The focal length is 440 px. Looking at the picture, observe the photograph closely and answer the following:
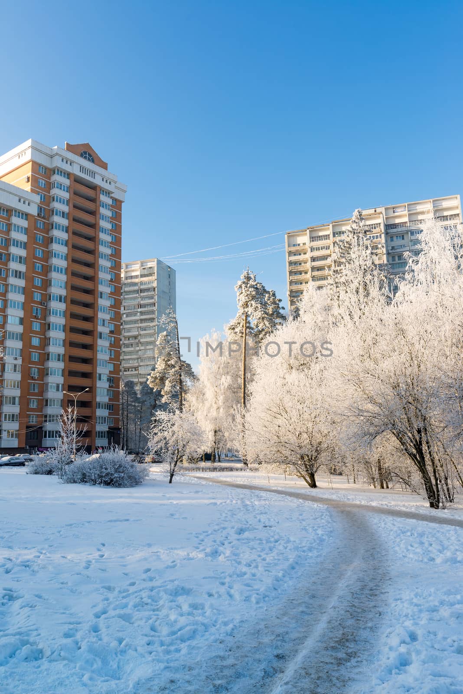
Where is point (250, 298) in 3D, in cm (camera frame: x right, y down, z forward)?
(195, -505, 4575)

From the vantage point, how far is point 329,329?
3080 cm

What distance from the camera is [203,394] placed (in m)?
51.0

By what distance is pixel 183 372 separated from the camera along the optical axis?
52.7 meters

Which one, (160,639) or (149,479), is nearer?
(160,639)

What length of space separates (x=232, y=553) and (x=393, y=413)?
10598 millimetres

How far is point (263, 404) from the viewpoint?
94.5 ft

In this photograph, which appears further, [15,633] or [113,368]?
[113,368]

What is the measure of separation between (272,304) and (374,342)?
3115cm

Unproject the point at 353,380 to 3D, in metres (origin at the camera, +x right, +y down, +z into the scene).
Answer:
(5.29, 1.45, 19.09)

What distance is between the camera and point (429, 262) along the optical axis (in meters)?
18.7

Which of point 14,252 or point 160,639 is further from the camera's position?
point 14,252

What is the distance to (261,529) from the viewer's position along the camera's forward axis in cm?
1188

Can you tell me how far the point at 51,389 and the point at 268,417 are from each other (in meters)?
45.0

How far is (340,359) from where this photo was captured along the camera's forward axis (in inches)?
800

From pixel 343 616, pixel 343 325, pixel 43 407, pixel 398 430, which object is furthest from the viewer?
pixel 43 407

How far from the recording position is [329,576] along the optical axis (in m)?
8.08

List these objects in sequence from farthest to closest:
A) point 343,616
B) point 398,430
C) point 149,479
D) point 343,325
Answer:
1. point 149,479
2. point 343,325
3. point 398,430
4. point 343,616

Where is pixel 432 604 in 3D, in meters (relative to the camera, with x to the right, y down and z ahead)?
(2.90, 3.73, 6.40)

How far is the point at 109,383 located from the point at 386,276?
48.7 m

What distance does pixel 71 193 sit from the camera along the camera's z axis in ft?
232

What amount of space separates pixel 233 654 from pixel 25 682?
2131 millimetres

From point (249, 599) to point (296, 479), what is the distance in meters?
25.8
